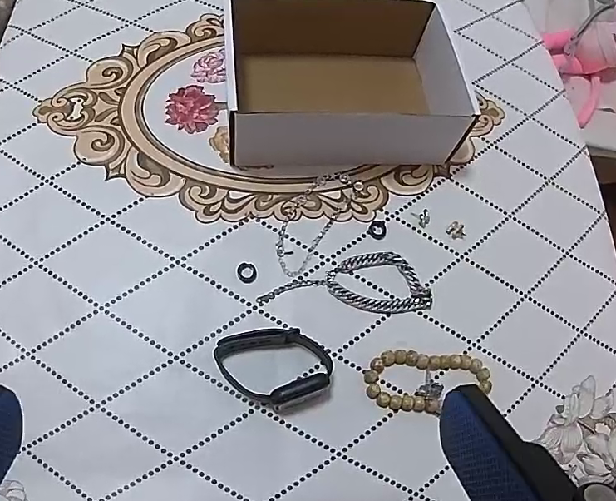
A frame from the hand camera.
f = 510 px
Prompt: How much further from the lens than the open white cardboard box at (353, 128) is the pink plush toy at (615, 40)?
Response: 0.423 m

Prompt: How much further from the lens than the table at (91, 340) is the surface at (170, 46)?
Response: 0.097 m

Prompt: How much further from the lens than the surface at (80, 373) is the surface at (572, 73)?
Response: 0.528 m

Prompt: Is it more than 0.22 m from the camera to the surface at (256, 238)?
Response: yes

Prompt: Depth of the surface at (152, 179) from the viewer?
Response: 0.370 m

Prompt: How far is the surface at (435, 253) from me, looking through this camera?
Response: 0.381 m

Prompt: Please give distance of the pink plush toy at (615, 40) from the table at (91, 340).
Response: 0.969 m

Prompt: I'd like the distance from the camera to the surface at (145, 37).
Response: 0.419 m

